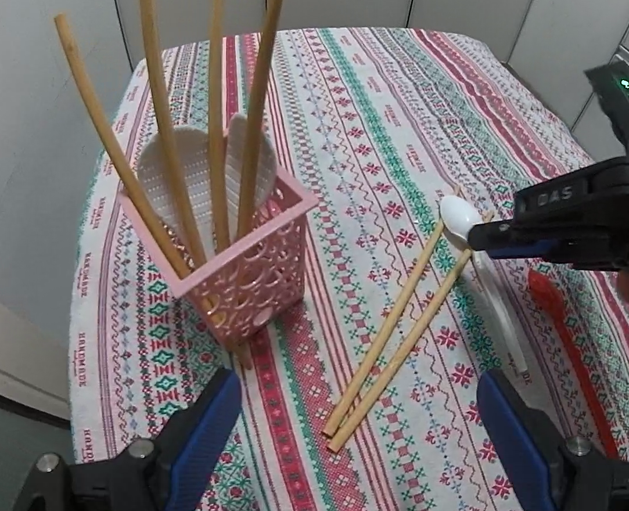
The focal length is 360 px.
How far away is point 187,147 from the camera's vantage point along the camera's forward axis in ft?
0.536

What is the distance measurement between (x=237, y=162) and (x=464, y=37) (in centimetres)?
59.7

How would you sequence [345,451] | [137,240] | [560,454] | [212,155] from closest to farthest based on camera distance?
[560,454] < [212,155] < [345,451] < [137,240]

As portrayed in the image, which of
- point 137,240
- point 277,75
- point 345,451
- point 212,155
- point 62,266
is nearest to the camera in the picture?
point 212,155

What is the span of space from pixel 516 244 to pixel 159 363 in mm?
243

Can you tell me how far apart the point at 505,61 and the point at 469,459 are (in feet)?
4.284

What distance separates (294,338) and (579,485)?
0.636 ft

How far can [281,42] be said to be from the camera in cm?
47.8

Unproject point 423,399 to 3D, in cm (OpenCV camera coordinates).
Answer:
(6.8, 9.2, 20.8)

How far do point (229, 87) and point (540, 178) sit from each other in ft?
1.235

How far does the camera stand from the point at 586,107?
2.387ft

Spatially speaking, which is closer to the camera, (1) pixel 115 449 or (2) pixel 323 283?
(1) pixel 115 449

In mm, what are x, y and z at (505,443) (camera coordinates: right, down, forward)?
(53, 53, 80)

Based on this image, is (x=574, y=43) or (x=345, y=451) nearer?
(x=345, y=451)

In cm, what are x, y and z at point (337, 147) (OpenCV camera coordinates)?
(2.1, -10.8, 34.6)

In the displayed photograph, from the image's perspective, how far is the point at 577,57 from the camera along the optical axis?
69.9cm

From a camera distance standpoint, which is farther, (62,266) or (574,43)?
(574,43)

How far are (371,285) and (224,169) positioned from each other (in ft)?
0.445

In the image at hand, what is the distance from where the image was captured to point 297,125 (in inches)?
14.30

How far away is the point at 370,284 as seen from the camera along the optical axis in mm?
255

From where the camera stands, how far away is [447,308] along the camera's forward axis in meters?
0.244

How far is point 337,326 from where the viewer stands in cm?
23.5

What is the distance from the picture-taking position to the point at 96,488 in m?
0.058
